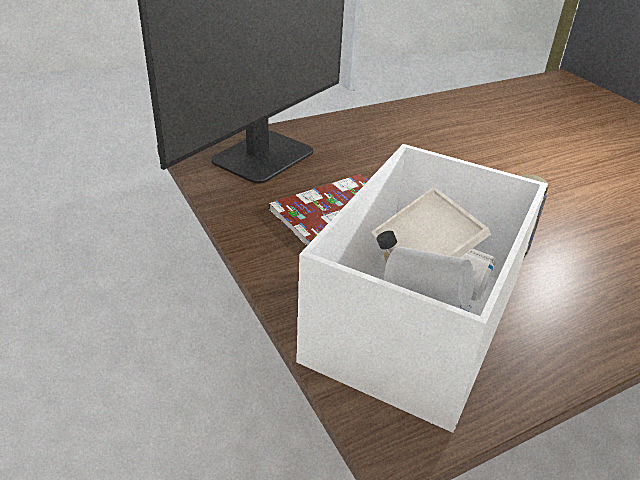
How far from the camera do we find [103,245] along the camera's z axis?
2.38 metres

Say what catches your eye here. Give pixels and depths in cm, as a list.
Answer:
- tray (435, 226): 93.0 cm
- cup (431, 275): 76.0 cm

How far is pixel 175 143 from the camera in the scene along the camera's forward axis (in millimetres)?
1192

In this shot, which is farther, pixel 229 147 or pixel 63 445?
pixel 63 445

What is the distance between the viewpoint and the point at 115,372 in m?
1.87

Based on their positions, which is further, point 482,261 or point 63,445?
point 63,445

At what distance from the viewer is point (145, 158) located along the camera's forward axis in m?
2.96

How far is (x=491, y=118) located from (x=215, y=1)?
0.90 m

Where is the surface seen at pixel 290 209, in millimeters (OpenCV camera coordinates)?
(-63, -65, 1248)

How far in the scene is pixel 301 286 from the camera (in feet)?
2.74

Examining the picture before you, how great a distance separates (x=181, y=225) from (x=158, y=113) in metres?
1.43

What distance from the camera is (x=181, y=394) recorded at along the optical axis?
5.946 feet

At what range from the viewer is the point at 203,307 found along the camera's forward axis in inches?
83.53

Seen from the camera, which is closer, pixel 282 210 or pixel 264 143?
pixel 282 210

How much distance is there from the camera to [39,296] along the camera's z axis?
6.991 feet

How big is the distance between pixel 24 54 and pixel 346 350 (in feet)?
12.07

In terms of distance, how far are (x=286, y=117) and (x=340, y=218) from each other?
8.619ft

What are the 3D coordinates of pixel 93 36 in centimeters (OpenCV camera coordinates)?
(-144.6, -129.9, 374.4)
